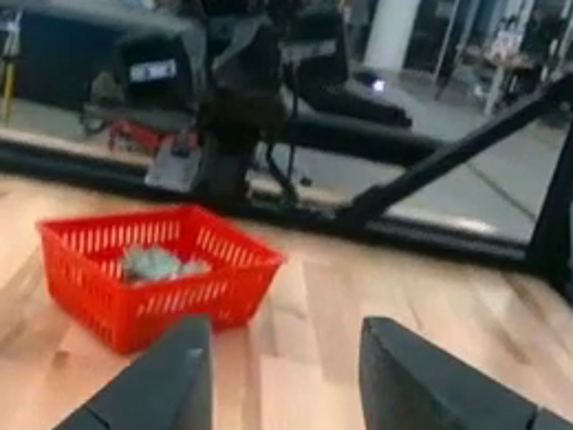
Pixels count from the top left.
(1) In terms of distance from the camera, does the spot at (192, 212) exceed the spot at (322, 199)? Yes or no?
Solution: No
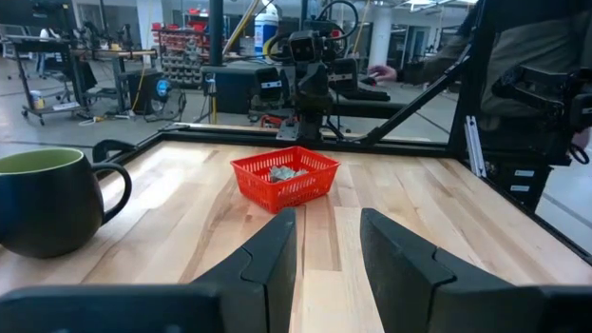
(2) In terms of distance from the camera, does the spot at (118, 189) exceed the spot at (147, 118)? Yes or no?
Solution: No
